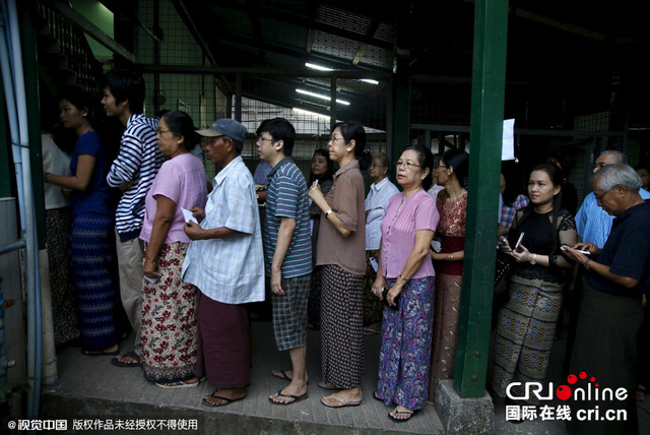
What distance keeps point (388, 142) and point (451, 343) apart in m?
2.70

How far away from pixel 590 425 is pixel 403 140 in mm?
3285

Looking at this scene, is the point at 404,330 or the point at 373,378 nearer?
the point at 404,330

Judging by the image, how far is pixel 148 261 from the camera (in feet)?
9.57

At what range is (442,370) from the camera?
3.02m

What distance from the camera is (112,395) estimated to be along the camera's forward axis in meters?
2.95

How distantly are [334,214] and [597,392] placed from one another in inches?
72.9

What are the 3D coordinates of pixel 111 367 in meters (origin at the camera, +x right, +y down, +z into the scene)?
(-1.58, 1.11, 3.32)

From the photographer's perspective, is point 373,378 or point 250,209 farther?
point 373,378

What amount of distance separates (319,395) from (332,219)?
1239 mm

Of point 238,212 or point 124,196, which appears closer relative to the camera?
point 238,212

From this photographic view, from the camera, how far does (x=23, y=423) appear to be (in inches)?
106

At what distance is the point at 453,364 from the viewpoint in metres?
3.01

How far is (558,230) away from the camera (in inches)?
115

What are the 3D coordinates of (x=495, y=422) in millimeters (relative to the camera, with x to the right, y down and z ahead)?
(1107, 1332, 2924)

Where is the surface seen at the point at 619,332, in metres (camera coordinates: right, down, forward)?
(1.67, 0.66, 2.56)

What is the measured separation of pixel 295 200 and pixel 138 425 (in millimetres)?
1741

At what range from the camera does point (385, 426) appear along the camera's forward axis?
277 centimetres

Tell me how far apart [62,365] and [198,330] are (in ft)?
3.87

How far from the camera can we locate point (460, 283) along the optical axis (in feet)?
9.78

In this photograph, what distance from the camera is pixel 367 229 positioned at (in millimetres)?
4469
